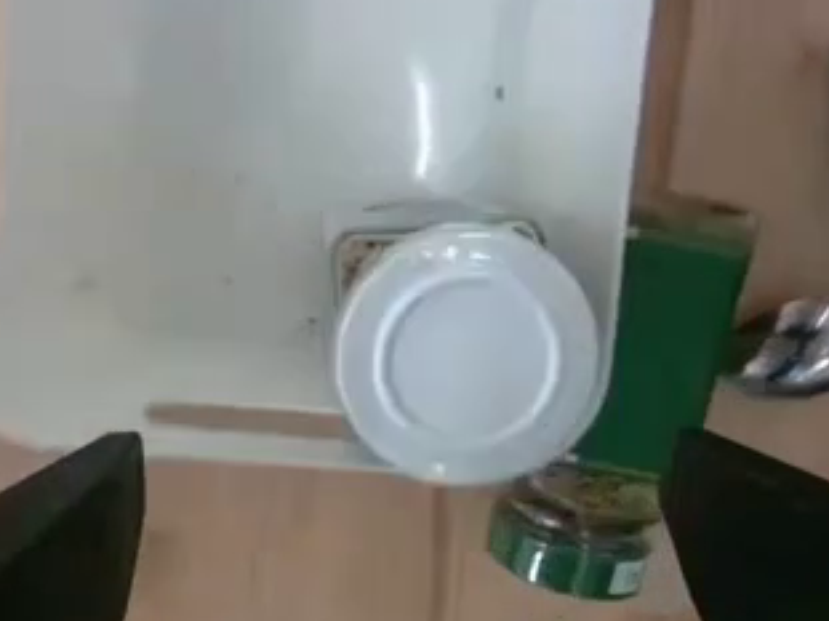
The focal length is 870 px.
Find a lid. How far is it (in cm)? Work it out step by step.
Location: (465, 345)
Edge pixels: (334, 354), (598, 354)
Span in pixels = 598 − 334 = 264 px
Actual span ≈ 4.4 cm
Depth = focal length × actual span / span in pixels = 870 × 4.4 / 264 = 14.5 cm
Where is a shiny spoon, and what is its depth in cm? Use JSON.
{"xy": [809, 347], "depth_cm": 24.6}
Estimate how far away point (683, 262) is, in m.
0.211
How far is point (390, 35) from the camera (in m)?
0.240
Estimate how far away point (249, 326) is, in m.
0.252
